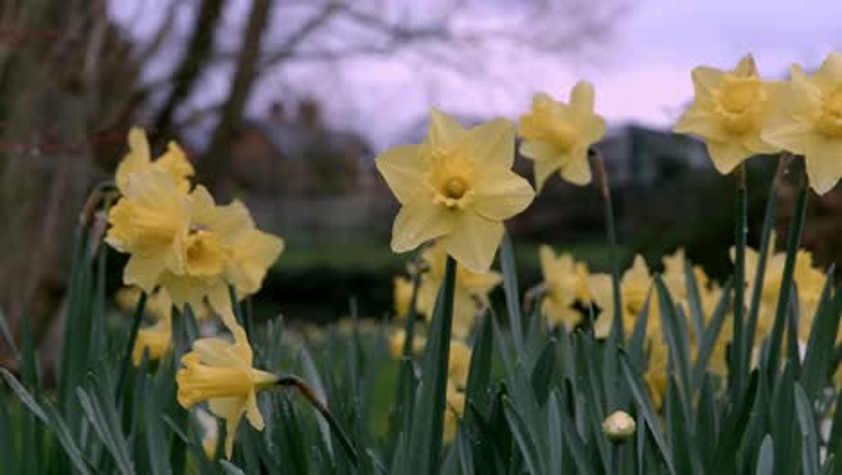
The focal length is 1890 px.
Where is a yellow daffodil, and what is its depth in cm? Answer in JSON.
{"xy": [456, 189], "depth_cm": 109.5}
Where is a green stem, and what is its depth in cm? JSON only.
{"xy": [738, 281], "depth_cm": 125.0}
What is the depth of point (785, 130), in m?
1.189
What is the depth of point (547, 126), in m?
1.366
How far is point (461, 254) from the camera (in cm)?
107.4
